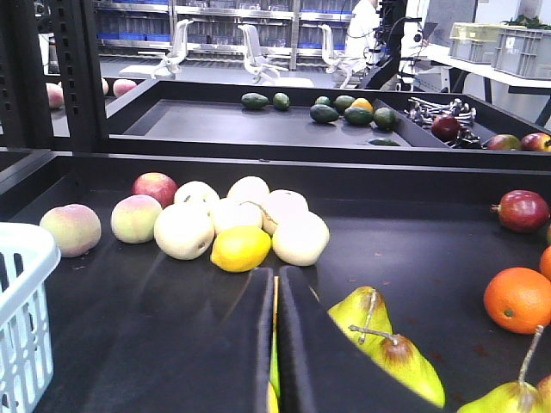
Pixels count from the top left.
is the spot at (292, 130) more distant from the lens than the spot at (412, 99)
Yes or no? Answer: no
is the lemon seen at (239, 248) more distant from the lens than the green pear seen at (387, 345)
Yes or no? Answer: yes
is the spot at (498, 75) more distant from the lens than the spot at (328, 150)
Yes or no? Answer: yes
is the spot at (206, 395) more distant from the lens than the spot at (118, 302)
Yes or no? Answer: no
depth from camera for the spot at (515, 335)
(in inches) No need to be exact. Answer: 20
